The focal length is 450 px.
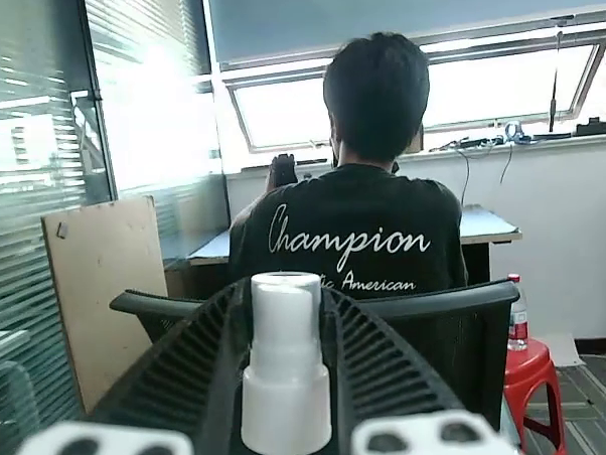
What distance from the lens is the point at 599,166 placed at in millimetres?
1793

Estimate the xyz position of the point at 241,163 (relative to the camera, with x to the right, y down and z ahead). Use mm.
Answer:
(-314, -324, 2311)

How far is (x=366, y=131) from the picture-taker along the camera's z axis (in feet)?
2.662

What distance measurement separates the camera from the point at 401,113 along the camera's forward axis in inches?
31.46

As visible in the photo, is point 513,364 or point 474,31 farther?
point 474,31

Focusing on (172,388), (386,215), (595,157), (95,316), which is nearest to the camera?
(172,388)

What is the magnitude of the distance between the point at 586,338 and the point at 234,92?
6.394 ft

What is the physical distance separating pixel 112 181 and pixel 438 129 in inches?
56.57

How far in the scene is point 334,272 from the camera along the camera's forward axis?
765 millimetres

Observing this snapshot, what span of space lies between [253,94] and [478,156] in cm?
111.5

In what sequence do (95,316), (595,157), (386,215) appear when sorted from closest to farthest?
(386,215)
(95,316)
(595,157)

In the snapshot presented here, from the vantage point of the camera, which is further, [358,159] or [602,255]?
[602,255]

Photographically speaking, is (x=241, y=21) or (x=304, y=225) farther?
(x=241, y=21)

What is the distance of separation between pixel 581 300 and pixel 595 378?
32.8 cm

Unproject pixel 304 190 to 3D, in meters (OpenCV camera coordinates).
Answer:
(0.003, -0.067, 0.820)

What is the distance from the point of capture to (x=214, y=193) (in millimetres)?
1914

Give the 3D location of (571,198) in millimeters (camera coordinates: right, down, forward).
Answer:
(1087, -116, 1825)

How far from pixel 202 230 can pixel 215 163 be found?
34.9cm

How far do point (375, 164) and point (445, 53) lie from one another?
1416 mm

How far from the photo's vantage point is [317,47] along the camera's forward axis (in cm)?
206.4

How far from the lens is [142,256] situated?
1284 millimetres

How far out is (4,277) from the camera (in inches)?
36.39

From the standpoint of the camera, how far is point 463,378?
523mm
